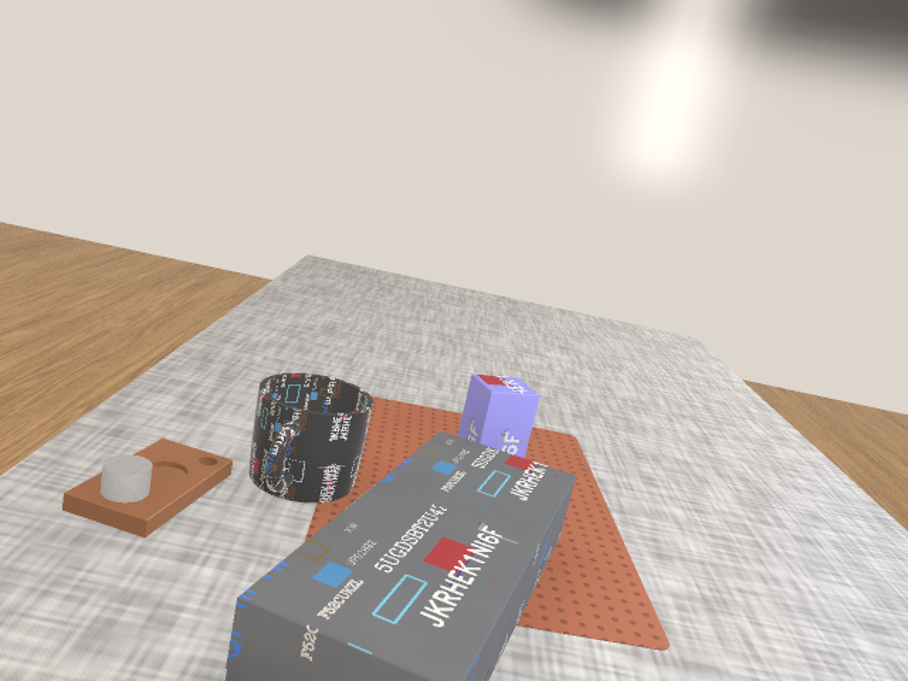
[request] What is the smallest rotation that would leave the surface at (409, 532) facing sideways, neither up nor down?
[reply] 90 deg
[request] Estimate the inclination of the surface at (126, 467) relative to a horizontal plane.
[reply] 1 deg
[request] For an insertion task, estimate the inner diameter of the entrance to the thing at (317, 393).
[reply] 6.9 cm
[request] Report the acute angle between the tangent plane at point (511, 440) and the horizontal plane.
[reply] 90 deg
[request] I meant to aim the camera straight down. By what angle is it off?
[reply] 75 deg
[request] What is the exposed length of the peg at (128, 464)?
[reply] 1.7 cm
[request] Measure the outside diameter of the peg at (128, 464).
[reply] 2.7 cm
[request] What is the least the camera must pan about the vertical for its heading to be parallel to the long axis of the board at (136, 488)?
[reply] 10 deg
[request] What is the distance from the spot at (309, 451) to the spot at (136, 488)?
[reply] 10.5 cm
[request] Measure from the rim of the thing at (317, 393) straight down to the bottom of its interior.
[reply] 6.1 cm
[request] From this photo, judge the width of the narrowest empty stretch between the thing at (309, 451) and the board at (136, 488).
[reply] 1.1 cm
